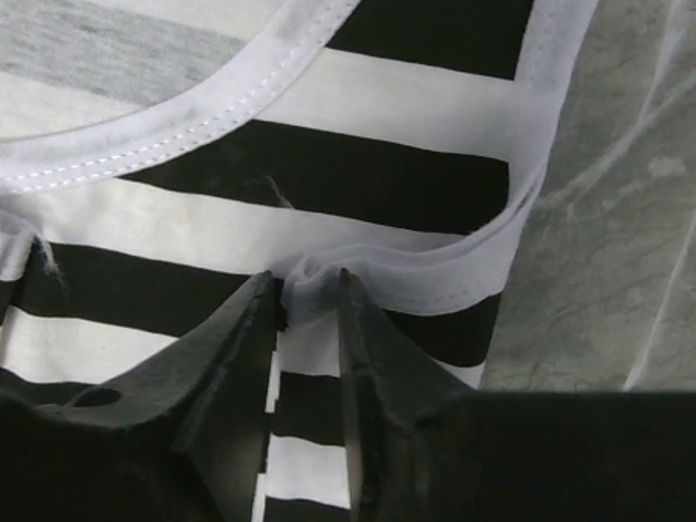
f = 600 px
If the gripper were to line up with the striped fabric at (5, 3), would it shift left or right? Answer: Left for the striped fabric at (5, 3).
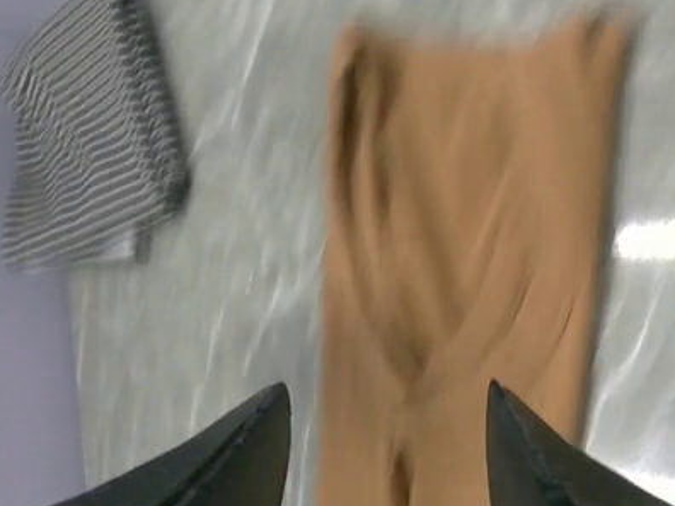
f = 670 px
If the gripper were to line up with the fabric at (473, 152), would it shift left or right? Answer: Right for the fabric at (473, 152).
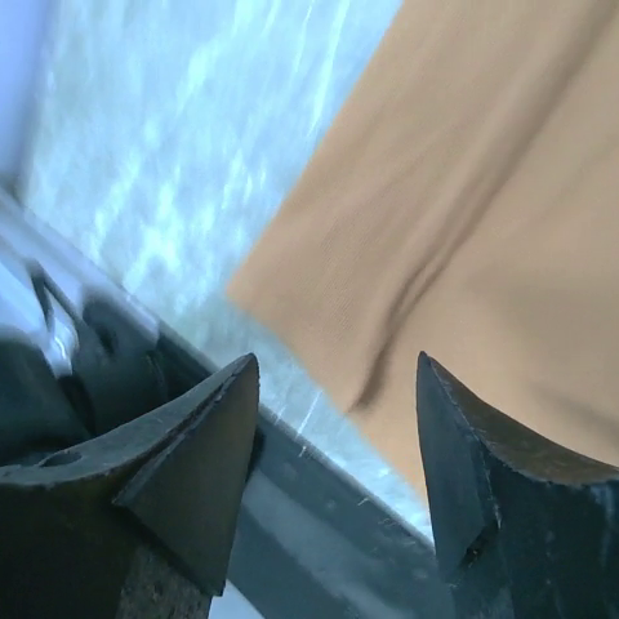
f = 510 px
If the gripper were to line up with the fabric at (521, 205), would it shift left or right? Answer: Right for the fabric at (521, 205).
